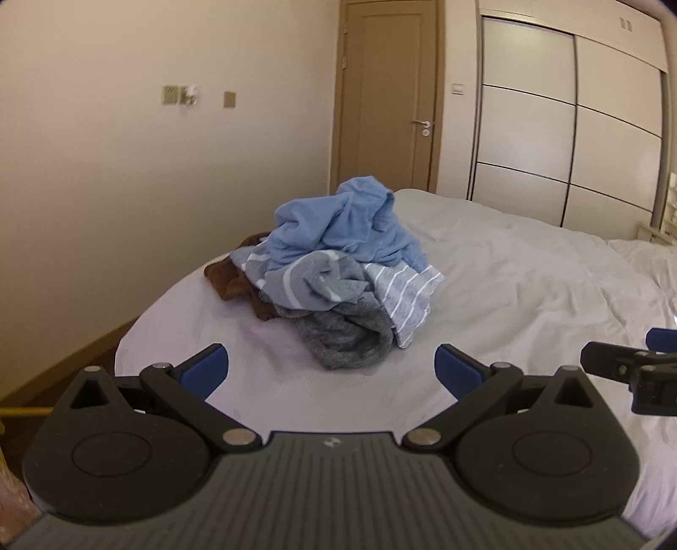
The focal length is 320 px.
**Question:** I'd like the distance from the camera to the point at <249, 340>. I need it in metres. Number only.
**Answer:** 0.33

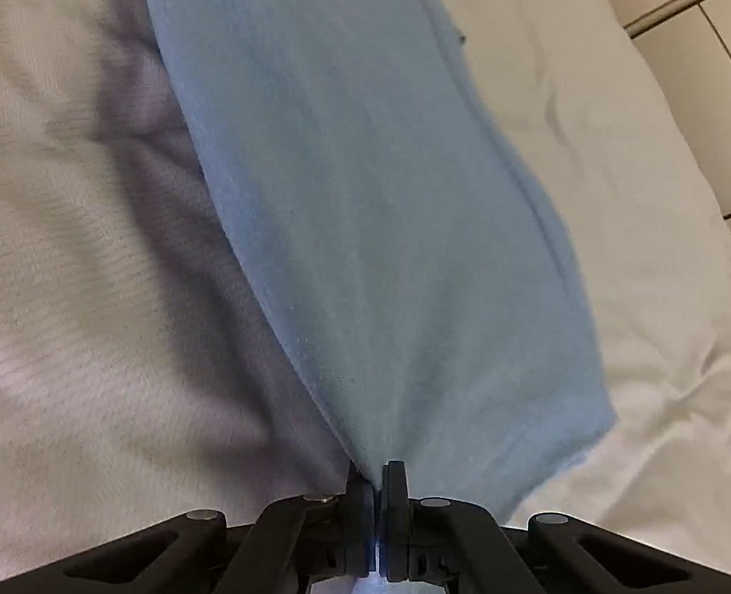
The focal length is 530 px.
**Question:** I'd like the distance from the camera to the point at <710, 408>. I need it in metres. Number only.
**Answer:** 0.43

